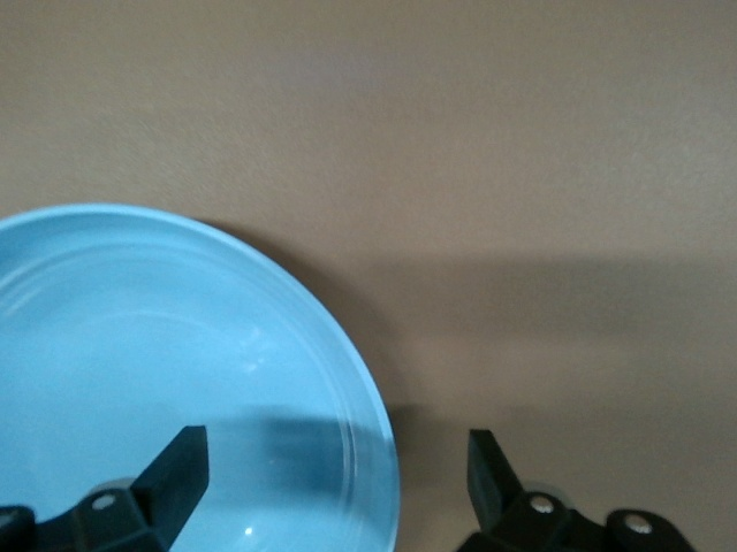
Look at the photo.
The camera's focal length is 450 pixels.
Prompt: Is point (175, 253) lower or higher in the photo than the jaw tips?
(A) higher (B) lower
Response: A

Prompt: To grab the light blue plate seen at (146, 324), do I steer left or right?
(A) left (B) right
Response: A

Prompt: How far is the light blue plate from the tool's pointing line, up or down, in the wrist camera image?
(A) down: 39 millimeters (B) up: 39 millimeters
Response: B

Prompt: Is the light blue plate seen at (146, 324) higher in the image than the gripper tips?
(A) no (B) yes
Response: B

